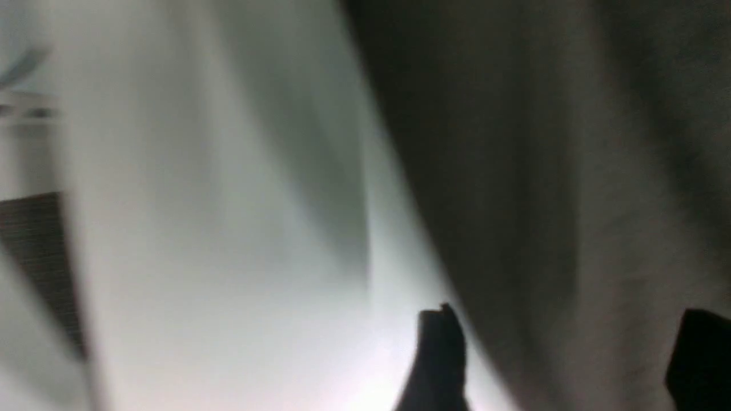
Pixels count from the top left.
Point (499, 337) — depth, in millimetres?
It's 160 mm away.
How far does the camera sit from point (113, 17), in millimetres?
Somewhere near 114 mm.
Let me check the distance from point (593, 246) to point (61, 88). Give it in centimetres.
That's roughly 14.8 cm.
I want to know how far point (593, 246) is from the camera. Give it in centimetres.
About 16.0 cm.
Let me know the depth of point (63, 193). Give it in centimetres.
Roughly 12.1 cm.
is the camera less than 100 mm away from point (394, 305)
No.
